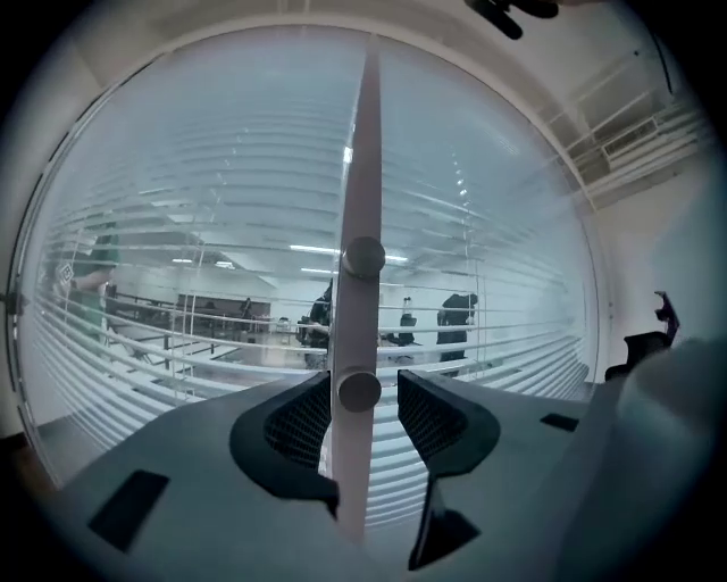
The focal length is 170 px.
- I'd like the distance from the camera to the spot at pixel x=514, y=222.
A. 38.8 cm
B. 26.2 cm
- B. 26.2 cm
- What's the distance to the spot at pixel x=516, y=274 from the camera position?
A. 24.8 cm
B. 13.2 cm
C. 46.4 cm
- A. 24.8 cm
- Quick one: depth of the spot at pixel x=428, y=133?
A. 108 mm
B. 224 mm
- B. 224 mm
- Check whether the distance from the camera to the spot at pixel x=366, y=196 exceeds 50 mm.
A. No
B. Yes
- B. Yes
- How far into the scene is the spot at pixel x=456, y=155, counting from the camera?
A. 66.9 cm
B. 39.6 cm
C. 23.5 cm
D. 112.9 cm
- C. 23.5 cm
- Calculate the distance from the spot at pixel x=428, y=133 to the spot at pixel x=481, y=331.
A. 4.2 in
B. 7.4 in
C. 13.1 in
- C. 13.1 in
